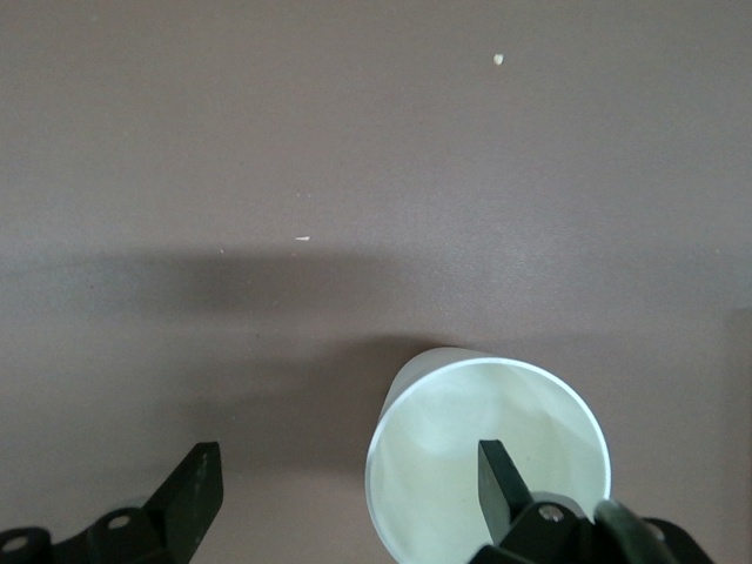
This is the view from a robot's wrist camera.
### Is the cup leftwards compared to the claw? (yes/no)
no

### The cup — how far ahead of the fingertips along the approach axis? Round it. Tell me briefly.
That'd be 2 inches.

